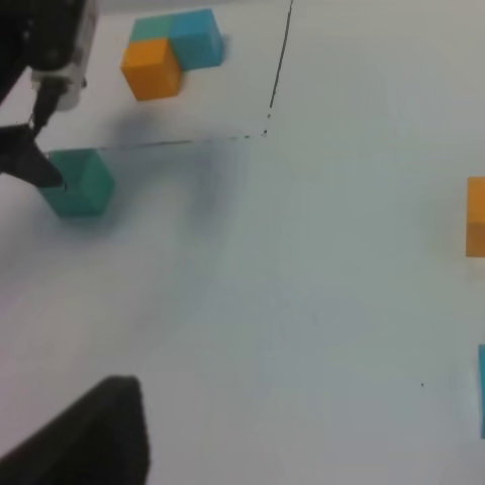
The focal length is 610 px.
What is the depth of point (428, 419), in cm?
34.3
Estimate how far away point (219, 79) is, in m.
0.556
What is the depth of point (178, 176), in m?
0.489
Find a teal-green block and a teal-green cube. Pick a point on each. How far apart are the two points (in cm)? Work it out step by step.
Teal-green block: at (152, 27), depth ≈ 54.3 cm
Teal-green cube: at (88, 189), depth ≈ 45.8 cm
Offset across the image ≈ 15.1 cm
Depth offset = 54.3 − 45.8 = 8.5 cm
Total distance = √(offset across the image² + depth offset²) = √(15.1² + 8.5²) = 17.3 cm
